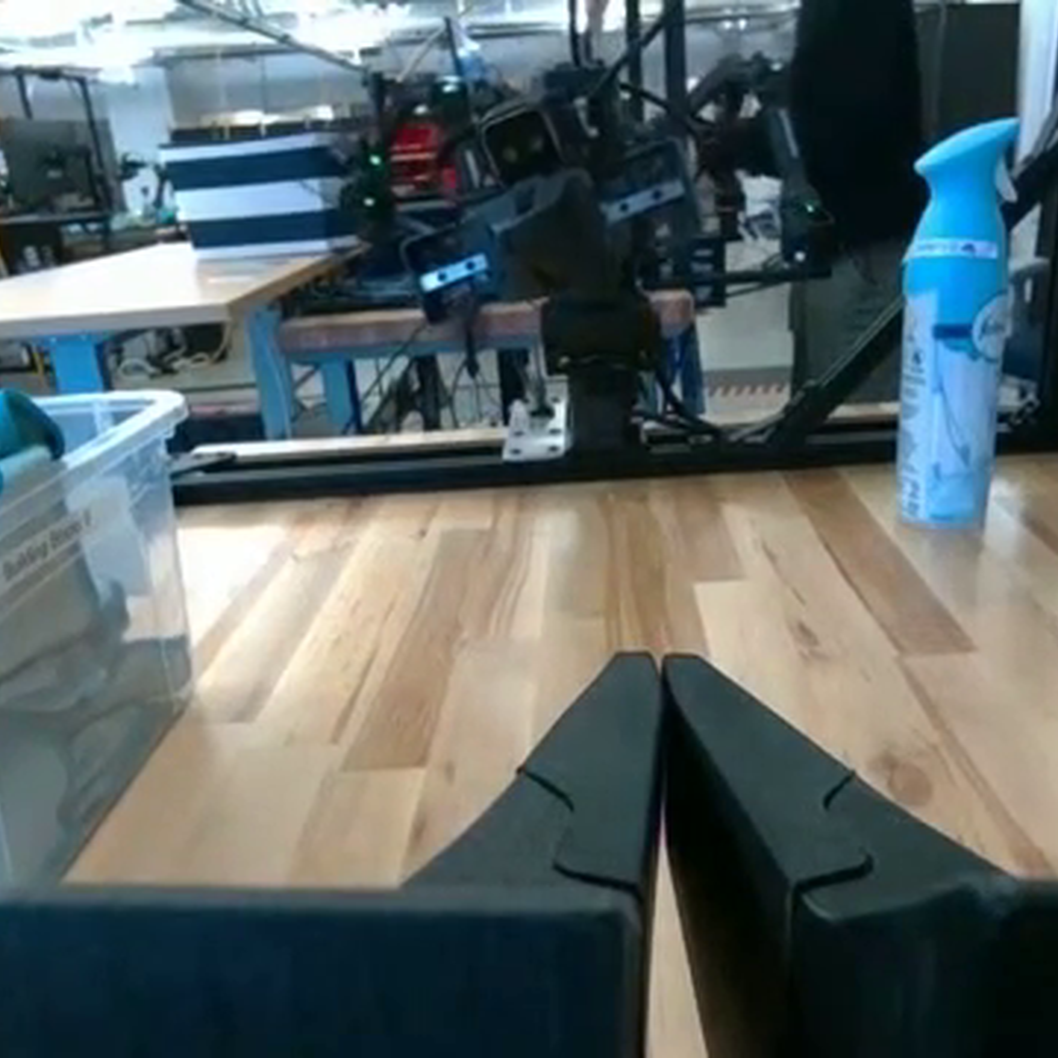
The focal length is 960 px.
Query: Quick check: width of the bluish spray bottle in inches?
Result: 2.3 inches
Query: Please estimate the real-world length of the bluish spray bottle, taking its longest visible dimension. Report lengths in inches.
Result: 9.4 inches
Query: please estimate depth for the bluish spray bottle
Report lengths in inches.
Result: 22.3 inches
